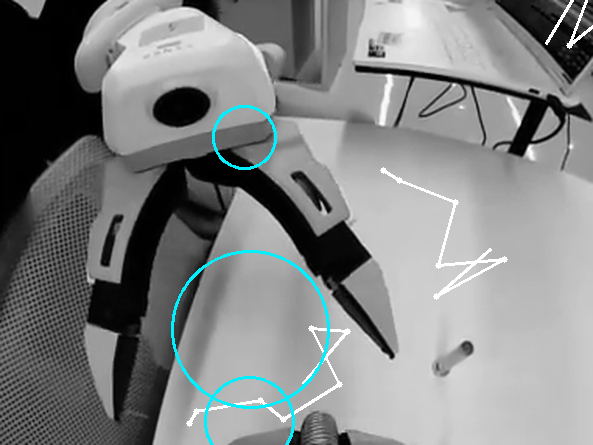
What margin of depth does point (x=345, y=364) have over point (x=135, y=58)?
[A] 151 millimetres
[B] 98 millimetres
[A] 151 millimetres

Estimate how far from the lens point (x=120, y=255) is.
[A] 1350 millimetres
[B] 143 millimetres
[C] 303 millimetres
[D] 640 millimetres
[B] 143 millimetres

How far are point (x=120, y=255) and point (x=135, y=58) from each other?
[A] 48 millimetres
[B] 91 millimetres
[B] 91 millimetres

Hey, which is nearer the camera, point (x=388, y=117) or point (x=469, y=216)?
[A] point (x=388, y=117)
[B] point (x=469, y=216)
[B] point (x=469, y=216)

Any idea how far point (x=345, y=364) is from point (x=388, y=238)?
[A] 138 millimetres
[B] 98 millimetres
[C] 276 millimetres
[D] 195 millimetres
[A] 138 millimetres

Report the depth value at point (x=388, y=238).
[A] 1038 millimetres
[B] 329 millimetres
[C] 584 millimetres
[B] 329 millimetres

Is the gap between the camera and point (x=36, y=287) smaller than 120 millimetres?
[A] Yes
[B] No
[B] No

